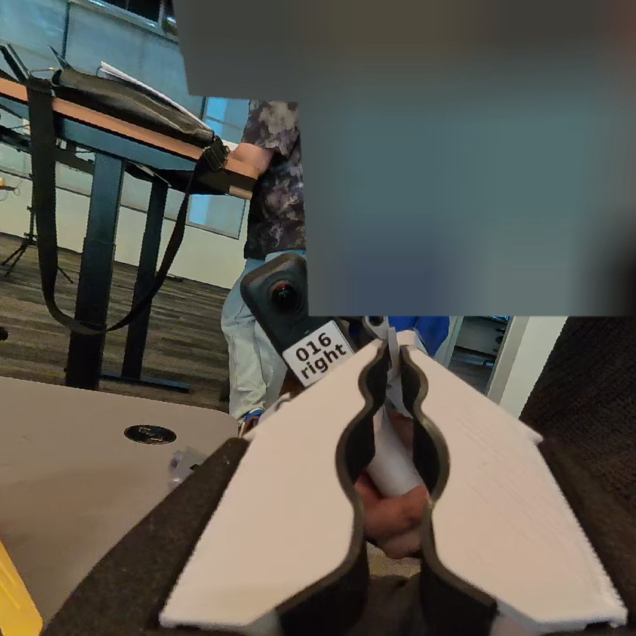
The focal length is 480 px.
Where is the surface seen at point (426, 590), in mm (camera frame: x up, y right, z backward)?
(-43, 17, -67)

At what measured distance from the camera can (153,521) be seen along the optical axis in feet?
0.26

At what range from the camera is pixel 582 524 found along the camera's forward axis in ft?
0.22

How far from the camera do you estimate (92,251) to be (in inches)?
60.14

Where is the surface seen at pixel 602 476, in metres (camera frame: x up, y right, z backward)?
(-0.067, 0.120, -0.178)

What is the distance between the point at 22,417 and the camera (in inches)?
14.27

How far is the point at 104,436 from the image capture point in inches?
14.00

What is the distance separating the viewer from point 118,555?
0.07 meters

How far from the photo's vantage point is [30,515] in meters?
0.25

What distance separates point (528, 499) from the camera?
0.07 metres

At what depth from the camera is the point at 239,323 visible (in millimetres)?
1949
